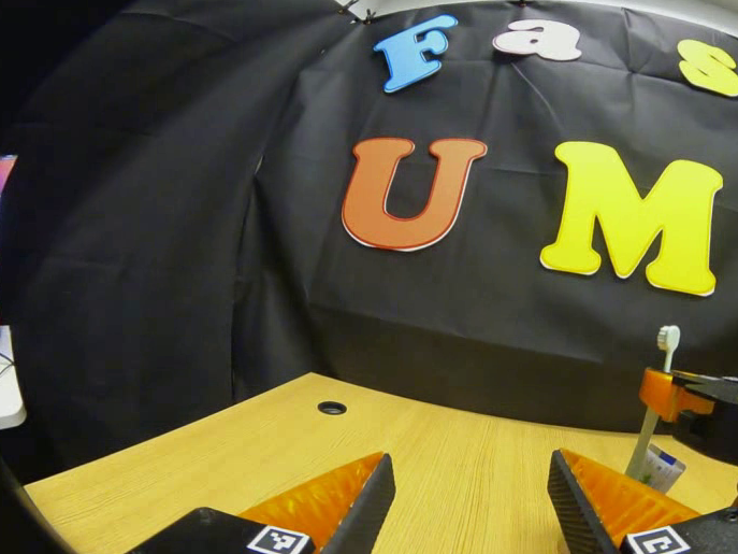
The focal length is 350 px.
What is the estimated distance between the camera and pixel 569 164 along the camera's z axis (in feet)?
1.768

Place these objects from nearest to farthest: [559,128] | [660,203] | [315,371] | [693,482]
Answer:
[693,482]
[660,203]
[559,128]
[315,371]

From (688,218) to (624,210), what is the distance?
0.128m

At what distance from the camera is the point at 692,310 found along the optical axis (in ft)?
1.270

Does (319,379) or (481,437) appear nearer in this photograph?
(481,437)

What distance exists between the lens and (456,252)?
0.621 meters

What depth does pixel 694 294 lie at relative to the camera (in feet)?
1.274

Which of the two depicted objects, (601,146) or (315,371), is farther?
(315,371)

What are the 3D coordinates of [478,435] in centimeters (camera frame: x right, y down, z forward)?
(16.3, 28.9, 47.7)

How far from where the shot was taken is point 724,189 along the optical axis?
36.2cm

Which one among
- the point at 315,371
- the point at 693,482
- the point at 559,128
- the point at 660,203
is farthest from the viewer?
the point at 315,371

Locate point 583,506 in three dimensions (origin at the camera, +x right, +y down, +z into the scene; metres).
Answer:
(0.062, 0.083, 0.070)

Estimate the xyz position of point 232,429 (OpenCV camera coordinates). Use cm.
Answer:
(-21.8, 23.3, 43.1)

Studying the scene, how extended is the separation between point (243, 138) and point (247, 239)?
0.267 m

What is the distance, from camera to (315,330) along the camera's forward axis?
0.716 m

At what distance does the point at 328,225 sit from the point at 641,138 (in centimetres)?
67.7

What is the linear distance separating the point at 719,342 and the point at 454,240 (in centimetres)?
55.1

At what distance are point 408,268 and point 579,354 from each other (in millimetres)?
361

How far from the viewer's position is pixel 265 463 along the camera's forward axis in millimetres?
361

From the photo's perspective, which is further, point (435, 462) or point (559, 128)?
point (559, 128)

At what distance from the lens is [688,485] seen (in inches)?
9.13

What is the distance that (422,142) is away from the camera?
693mm

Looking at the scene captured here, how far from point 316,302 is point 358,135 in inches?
17.42
